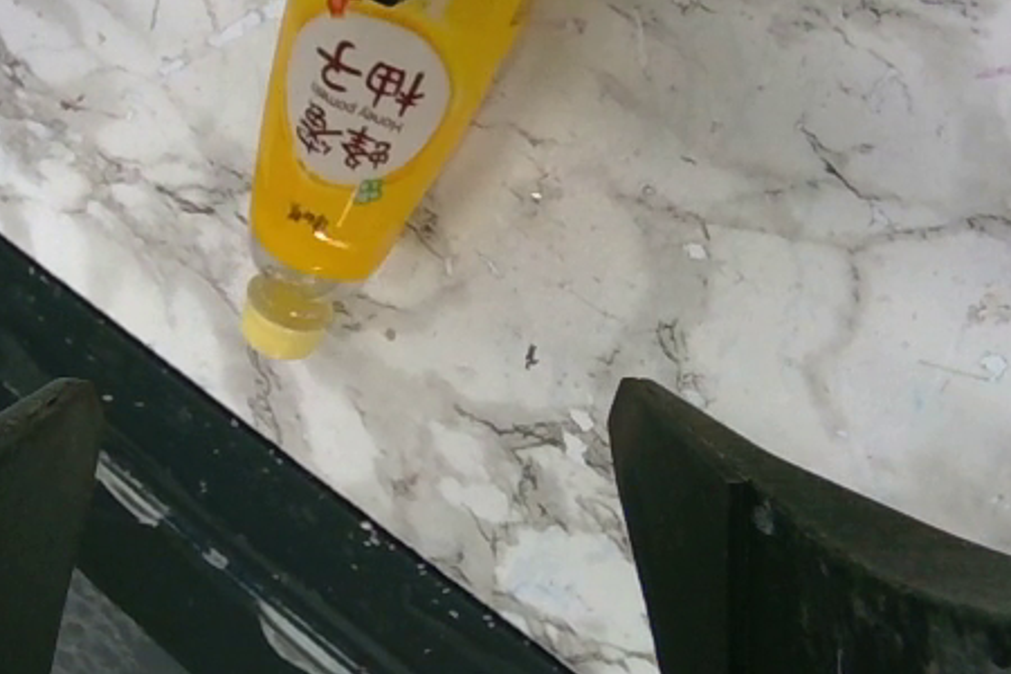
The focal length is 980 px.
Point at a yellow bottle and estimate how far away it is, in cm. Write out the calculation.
Location: (383, 77)
Edge pixels: (280, 30), (465, 127)
Size in the image = √((465 - 280)² + (127 - 30)²) = 209 px
Actual size ≈ 5.8 cm
Depth = focal length × actual size / size in the image = 980 × 5.8 / 209 = 27.2 cm
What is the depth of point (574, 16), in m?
0.295
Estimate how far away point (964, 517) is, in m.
0.268
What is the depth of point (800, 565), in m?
0.083
